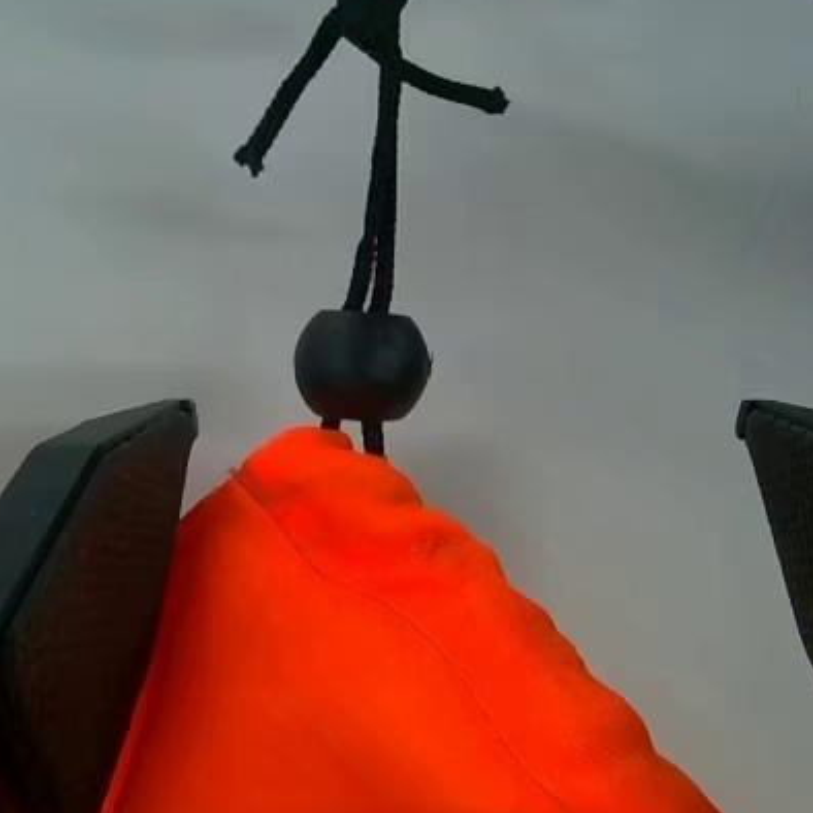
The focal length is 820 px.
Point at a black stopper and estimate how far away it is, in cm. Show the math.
Location: (360, 364)
Edges: (293, 361), (431, 374)
Apparent size = √((431 - 293)² + (374 - 361)²) = 139 px
Actual size ≈ 1.8 cm
Distance = focal length · actual size / apparent size = 820 · 1.8 / 139 = 10.6 cm
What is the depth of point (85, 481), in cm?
7.4
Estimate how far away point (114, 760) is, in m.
0.078
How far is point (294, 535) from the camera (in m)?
0.092
